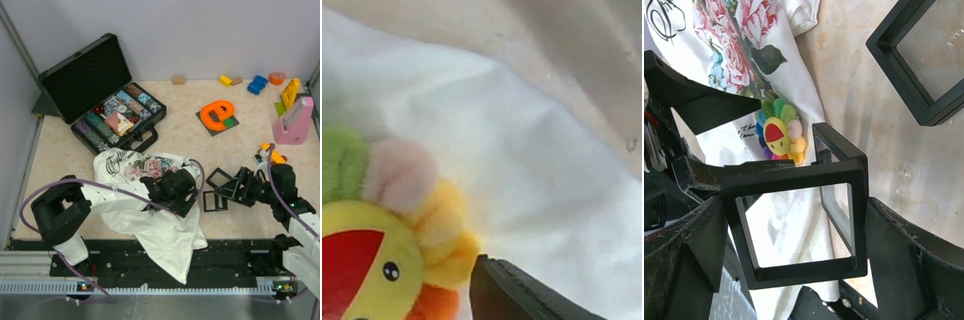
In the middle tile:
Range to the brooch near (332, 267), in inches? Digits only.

5.4

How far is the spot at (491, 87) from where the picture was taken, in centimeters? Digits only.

15.2

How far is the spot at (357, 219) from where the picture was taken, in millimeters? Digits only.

139

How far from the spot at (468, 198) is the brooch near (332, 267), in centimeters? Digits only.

4.0

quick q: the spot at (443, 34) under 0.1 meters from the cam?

No

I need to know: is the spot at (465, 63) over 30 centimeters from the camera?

No

